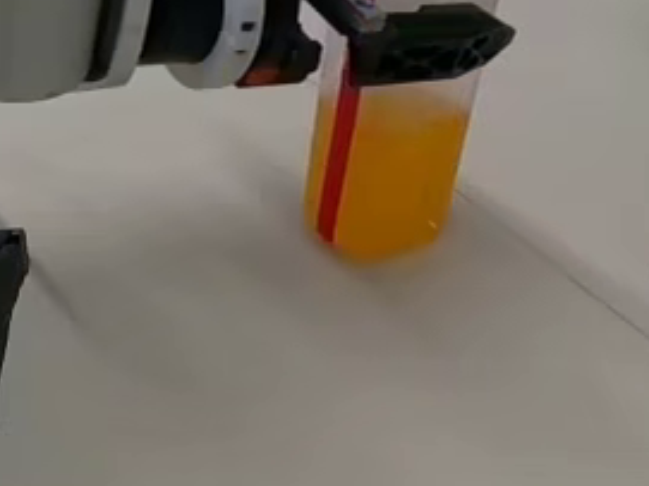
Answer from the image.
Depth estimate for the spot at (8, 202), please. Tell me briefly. Approximately 37.8 cm.
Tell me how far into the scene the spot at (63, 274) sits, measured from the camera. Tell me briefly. That's 34.7 cm.
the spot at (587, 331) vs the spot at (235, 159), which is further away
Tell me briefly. The spot at (235, 159) is further.
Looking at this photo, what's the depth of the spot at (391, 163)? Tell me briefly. It's roughly 35.4 cm from the lens.
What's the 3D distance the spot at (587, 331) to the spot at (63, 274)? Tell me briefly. 19.8 cm
